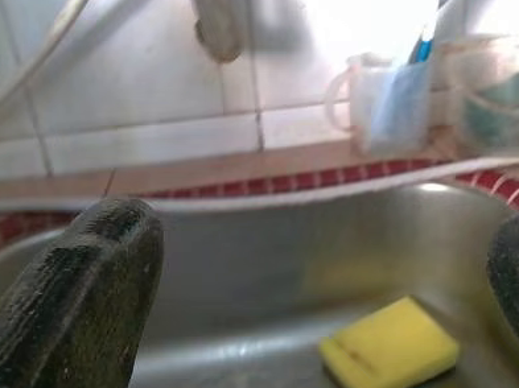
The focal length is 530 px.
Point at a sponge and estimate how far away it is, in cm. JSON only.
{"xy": [396, 347], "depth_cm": 42.9}
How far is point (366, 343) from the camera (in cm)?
43.5
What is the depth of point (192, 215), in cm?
40.8
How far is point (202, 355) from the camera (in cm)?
45.1
